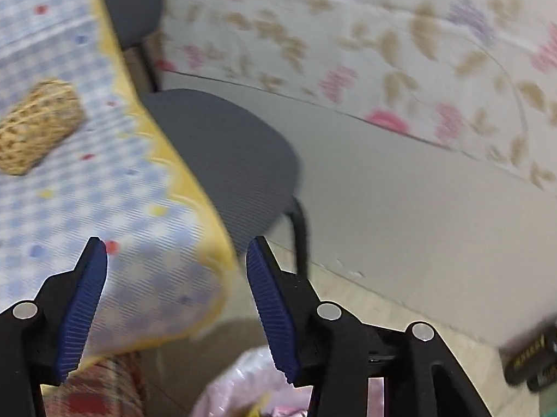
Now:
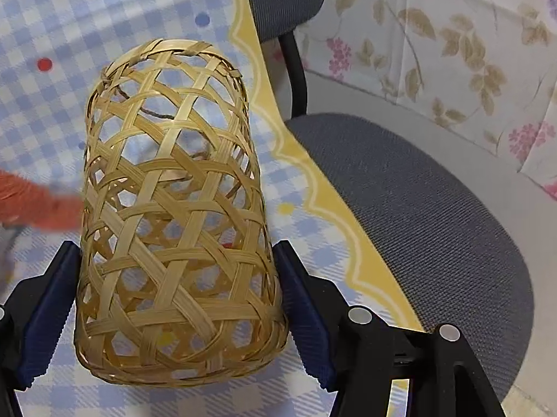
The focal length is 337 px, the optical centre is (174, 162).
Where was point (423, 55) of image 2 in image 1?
[247, 44]
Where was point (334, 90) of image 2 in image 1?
[196, 83]
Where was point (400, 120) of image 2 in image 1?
[242, 95]
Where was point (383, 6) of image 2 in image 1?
[216, 15]
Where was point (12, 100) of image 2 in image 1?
out of view
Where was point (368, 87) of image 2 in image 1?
[217, 76]
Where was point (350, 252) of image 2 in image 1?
[154, 147]
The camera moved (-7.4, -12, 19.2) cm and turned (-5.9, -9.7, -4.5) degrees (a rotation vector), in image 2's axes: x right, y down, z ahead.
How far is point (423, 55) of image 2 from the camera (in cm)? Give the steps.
Match in image 1: (247, 44)
Lens distortion: too large to triangulate
Depth by eye ≈ 32.3 cm
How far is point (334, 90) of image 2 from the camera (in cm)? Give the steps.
Match in image 1: (196, 83)
Lens distortion: too large to triangulate
Depth by eye ≈ 48.6 cm
